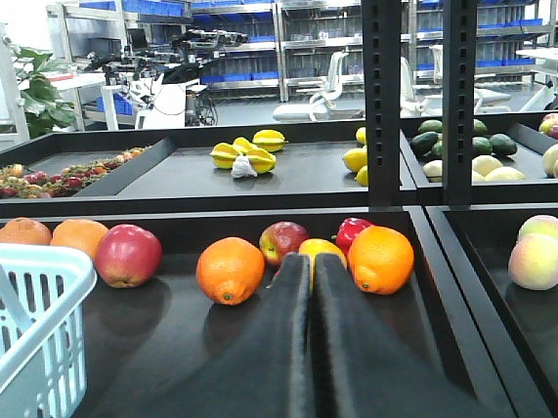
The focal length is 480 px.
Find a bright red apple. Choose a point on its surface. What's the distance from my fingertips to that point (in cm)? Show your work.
Where the fingertips would meet: pixel (314, 289), depth: about 12.0 cm
Bright red apple: pixel (129, 254), depth: about 71.4 cm
Forward = object depth - fingertip depth = 71.4 - 12.0 = 59.4 cm
Right of the fingertips: about -27.1 cm
Down from the fingertips: about 9.6 cm
Total distance = sqrt(forward^2 + right^2 + down^2) = sqrt(59.4^2 + (-27.1)^2 + 9.6^2) = 66.0 cm
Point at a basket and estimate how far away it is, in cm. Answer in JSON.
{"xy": [46, 281], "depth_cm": 49.1}
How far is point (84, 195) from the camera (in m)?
1.087
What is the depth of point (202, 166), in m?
1.398
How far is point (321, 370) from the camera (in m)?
0.093
